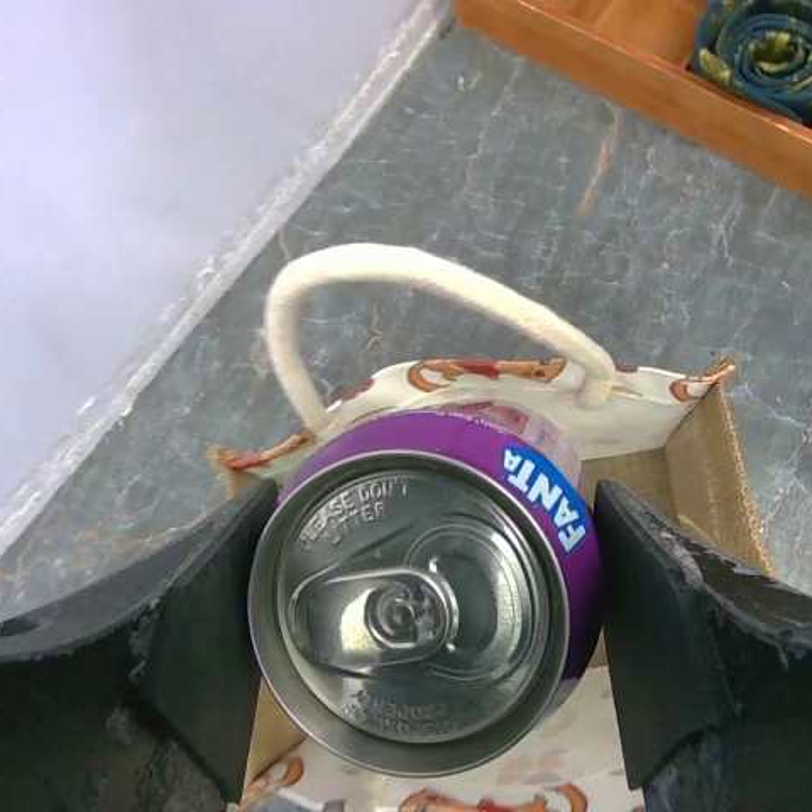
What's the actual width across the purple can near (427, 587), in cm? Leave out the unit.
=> 6.0
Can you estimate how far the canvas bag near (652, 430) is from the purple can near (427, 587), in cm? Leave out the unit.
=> 23.2
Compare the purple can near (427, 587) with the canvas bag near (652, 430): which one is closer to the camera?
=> purple can
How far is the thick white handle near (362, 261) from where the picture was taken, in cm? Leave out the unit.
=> 17.1
